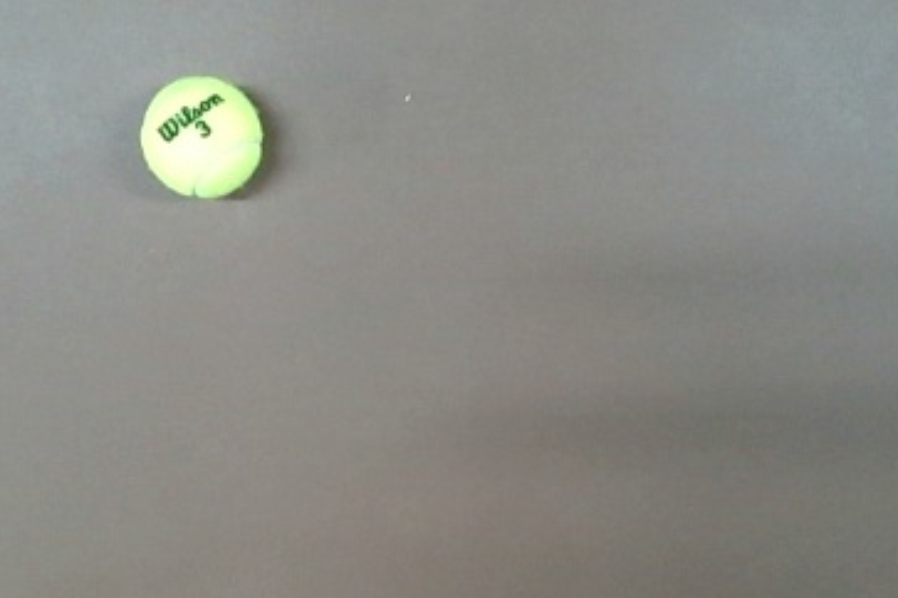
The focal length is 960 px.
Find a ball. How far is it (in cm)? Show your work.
Pixel: (199, 127)
Endpoints: (142, 137), (263, 137)
Apparent span = 263 - 142 = 121 px
True span ≈ 6.7 cm
Depth = focal length * true span / apparent span = 960 * 6.7 / 121 = 53.2 cm
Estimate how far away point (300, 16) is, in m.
0.571
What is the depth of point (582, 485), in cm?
63.3
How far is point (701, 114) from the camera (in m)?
0.581
